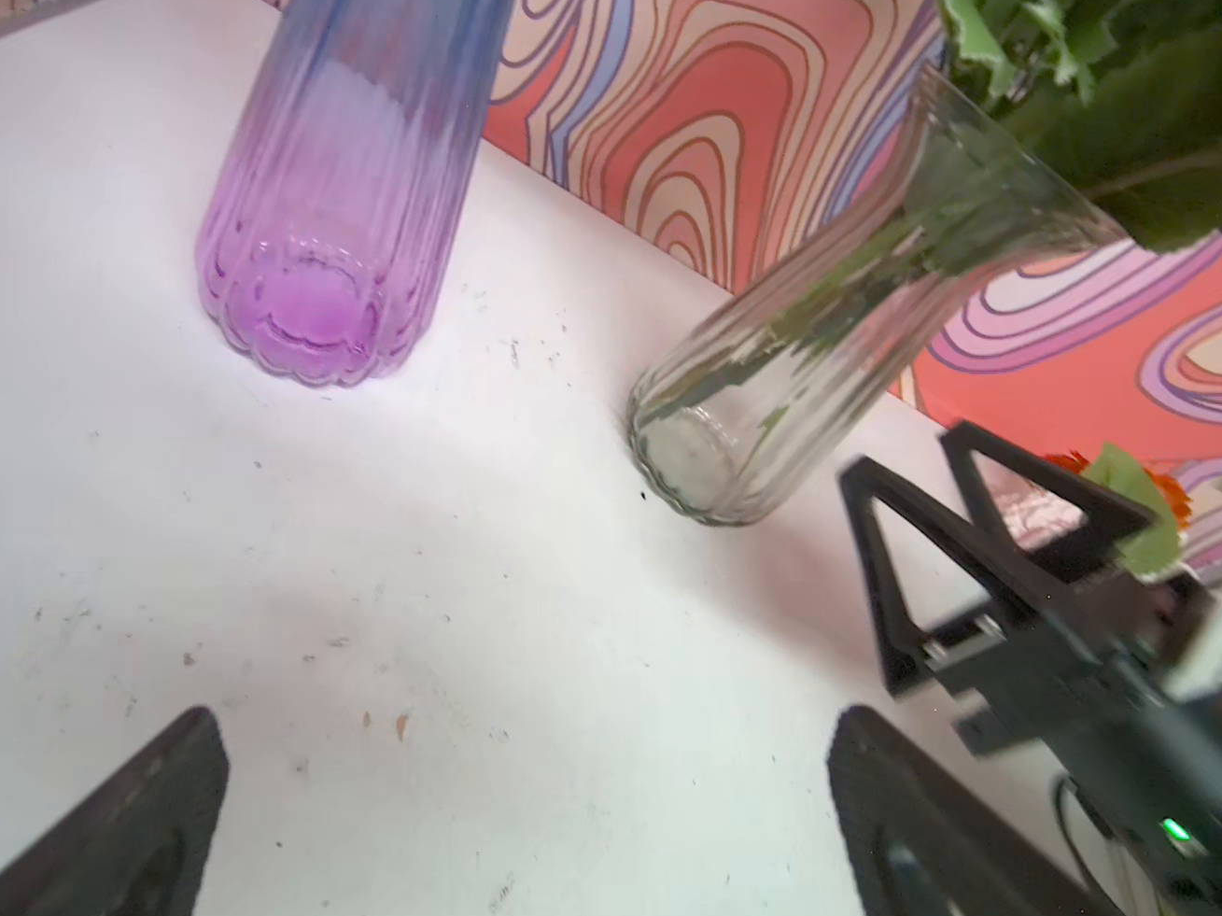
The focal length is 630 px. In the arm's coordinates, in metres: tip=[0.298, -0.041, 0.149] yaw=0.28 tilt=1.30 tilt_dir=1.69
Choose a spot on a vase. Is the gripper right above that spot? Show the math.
Vase: at (754, 397)
Spot straight below the gripper: (295, 896)
Error right in the picture ≈ 0.157 m
Error up in the picture ≈ 0.186 m
Picture right, in the arm's axes = (cos(yaw), sin(yaw)) = (cos(0.28), sin(0.28)) = (0.961, 0.276)
Picture up, in the arm's axes = (-sin(yaw), cos(yaw)) = (-0.276, 0.961)
Move = error right × picture right + error up × picture up = 0.157 × (0.961, 0.276) + 0.186 × (-0.276, 0.961) = (0.100, 0.222) m
New position = tip + move = (0.298, -0.041) + (0.100, 0.222) = (0.398, 0.181) m
Distance to move = √(0.100² + 0.222²) = 0.243 m
Lined up (within 0.02 m)? 0.243 ≥ 0.02, so no
